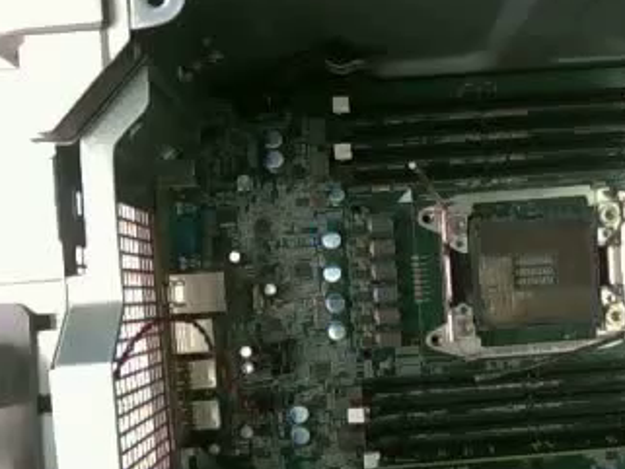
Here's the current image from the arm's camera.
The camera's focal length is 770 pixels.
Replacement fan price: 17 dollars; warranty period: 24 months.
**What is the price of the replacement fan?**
The replacement fan costs 17 dollars.

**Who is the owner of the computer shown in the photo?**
The photo cannot show that.

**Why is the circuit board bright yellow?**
The circuit board is not bright yellow; it is dark green.

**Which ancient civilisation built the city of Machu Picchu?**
The Inca civilisation.

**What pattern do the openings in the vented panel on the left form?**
A grid pattern.

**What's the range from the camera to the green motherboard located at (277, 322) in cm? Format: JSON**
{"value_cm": 35.2}

